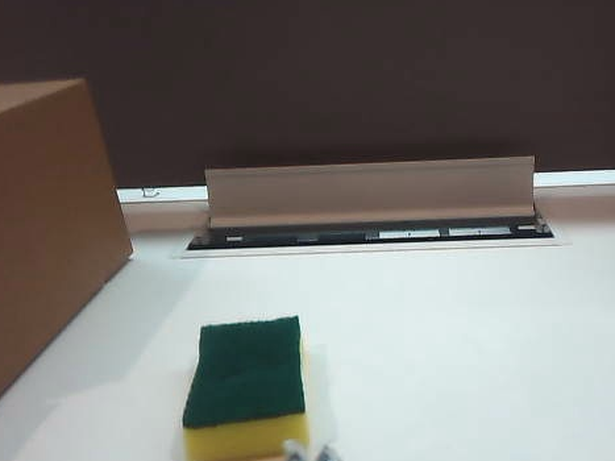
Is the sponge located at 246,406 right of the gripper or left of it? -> left
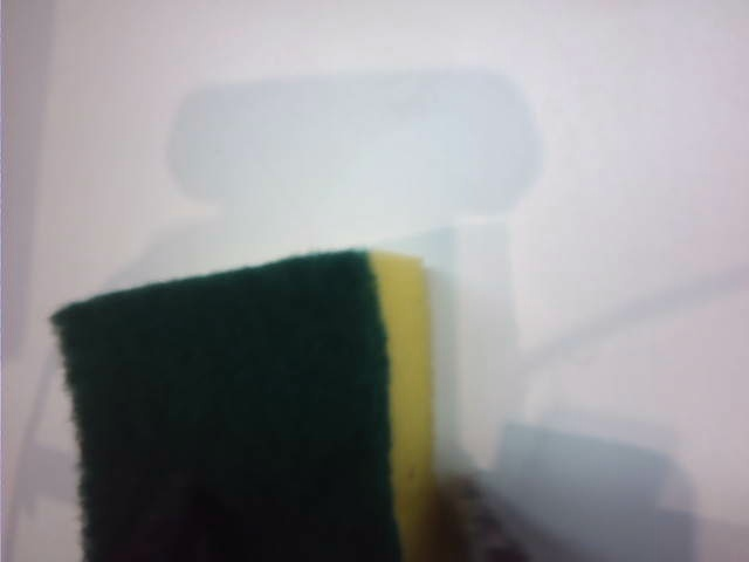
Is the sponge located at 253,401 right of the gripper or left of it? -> left
